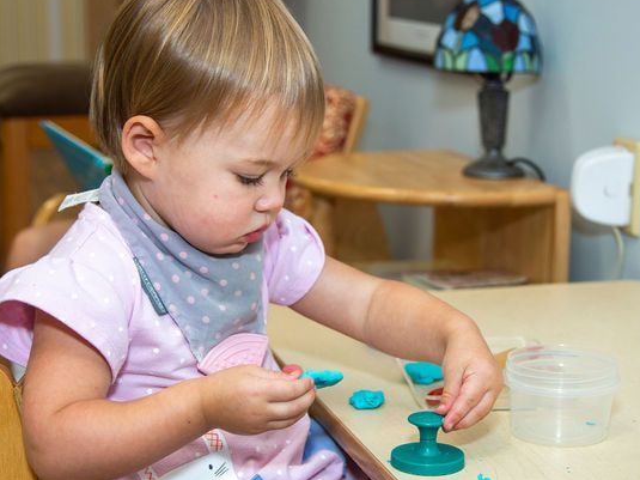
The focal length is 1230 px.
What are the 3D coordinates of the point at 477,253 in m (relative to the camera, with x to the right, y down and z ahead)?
(0.28, 0.02, 2.19)

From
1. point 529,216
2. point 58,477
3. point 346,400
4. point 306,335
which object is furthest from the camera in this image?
point 529,216

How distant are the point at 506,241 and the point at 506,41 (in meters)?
0.34

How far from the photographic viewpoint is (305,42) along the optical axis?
1.14 meters

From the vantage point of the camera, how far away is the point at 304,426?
1.25m

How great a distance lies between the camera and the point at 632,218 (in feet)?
5.90

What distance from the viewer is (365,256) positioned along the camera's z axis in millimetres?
2652

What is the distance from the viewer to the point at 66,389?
1015 mm

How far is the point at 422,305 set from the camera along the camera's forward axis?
127 centimetres

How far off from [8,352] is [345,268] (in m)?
0.39

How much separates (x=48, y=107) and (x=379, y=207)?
1106mm

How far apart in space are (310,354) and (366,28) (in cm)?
185

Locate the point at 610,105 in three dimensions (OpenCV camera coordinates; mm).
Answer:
(439, -202, 1863)

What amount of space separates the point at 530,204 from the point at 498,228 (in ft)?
0.75

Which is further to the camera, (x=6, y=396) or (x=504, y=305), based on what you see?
(x=504, y=305)

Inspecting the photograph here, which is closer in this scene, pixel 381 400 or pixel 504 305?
pixel 381 400

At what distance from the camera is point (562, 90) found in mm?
2023

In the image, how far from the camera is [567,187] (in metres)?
2.05

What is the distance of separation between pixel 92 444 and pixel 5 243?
287 cm

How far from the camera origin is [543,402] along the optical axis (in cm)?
108

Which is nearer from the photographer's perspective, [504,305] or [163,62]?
[163,62]

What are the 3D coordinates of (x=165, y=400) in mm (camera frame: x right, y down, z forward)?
(-124, 129, 990)

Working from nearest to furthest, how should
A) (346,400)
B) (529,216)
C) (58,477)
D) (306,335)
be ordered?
(58,477)
(346,400)
(306,335)
(529,216)
